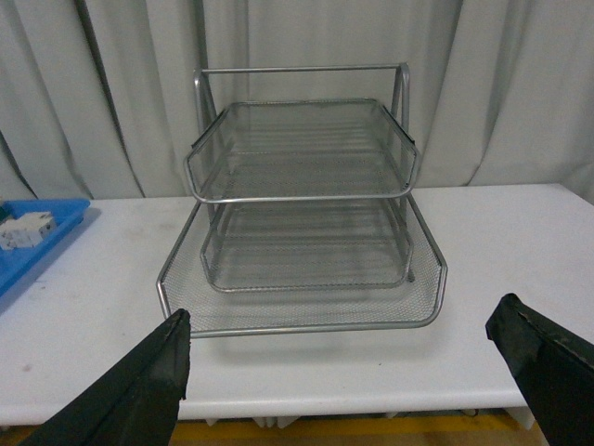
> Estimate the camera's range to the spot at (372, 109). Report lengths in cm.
The spot at (372, 109) sits about 66.0 cm away.
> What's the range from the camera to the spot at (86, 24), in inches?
That's 22.4 in.
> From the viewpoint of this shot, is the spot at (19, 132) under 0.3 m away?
no
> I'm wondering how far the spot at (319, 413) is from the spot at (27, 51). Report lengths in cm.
The distance is about 67.5 cm.
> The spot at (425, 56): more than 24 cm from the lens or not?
yes
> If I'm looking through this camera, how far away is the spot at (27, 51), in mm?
Estimated at 576 mm.
